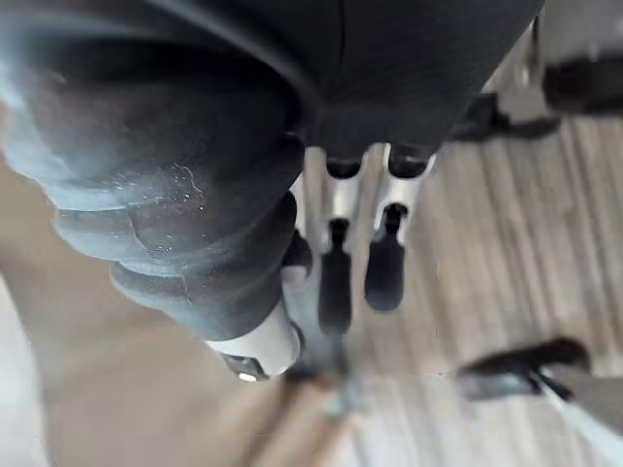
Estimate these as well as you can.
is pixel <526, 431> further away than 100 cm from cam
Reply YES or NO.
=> NO
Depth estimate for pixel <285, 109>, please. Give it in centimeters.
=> around 6.0 cm
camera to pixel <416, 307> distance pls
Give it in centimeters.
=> around 56.8 cm
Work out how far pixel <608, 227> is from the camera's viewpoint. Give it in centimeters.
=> around 44.4 cm
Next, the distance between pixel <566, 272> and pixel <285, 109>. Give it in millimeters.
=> around 593 mm
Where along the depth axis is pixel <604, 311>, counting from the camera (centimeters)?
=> around 46.2 cm
